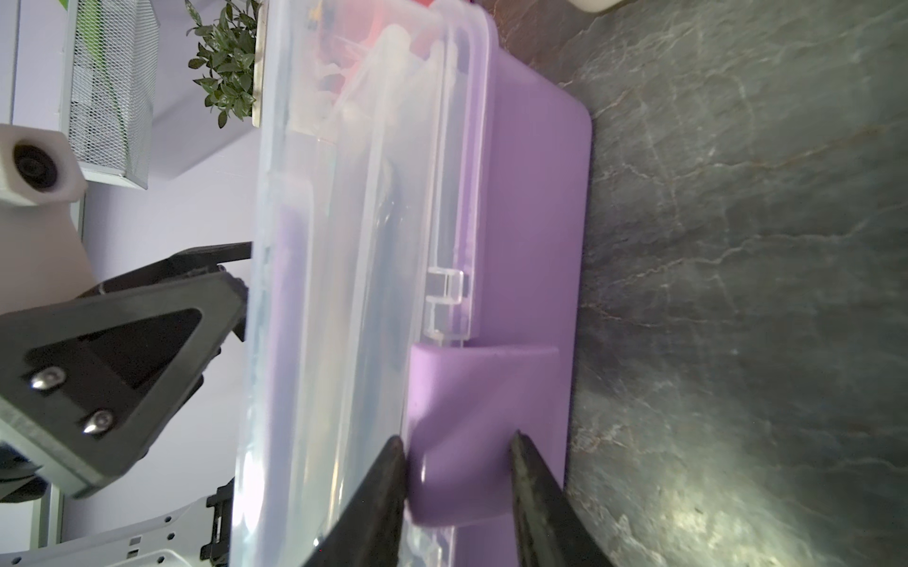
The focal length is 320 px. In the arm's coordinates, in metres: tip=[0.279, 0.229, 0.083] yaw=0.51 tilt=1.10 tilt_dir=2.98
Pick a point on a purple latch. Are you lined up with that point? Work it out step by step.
Purple latch: pixel (481, 392)
Spot straight below the gripper: (601, 419)
Offset right in the picture ≈ 0.011 m, ignoring height (the point only appears left of the landing spot because of the viewpoint)
Offset up in the picture ≈ 0.020 m
Picture right, in the arm's axes = (cos(yaw), sin(yaw)) = (cos(0.51), sin(0.51)) = (0.873, 0.488)
Picture up, in the arm's axes = (-sin(yaw), cos(yaw)) = (-0.488, 0.873)
Move = offset right * picture right + offset up * picture up = 0.011 * (0.873, 0.488) + 0.020 * (-0.488, 0.873) = (0.000, 0.023) m
Target = tip + move = (0.279, 0.229) + (0.000, 0.023) = (0.279, 0.252) m
Length of the move = sqrt(0.000^2 + 0.023^2) = 0.023 m
Lined up (within 0.02 m)? 0.023 >= 0.02, so no
